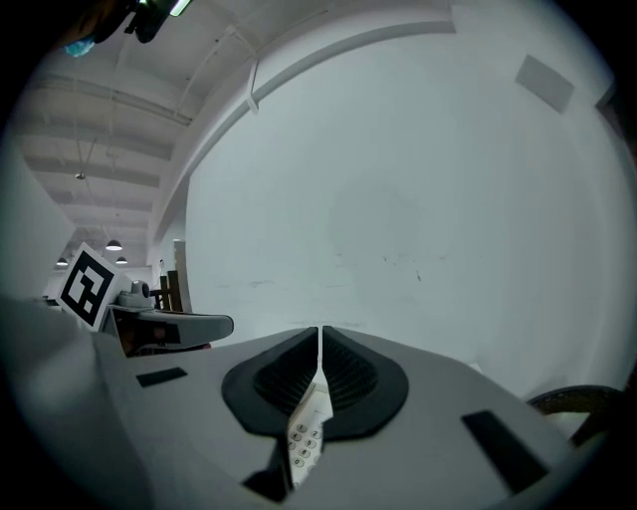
[INFO] far object the spot at (x=399, y=186) vs the spot at (x=254, y=175): spot at (x=254, y=175)
[INFO] the spot at (x=356, y=178) z-depth (centimeters): 41.3
[INFO] which farther the spot at (x=233, y=128) vs the spot at (x=431, y=208): spot at (x=233, y=128)
[INFO] estimated depth of the spot at (x=431, y=200) (centimeters): 32.3
[INFO] the spot at (x=454, y=313) → the spot at (x=233, y=128) length (centimeters): 149.1
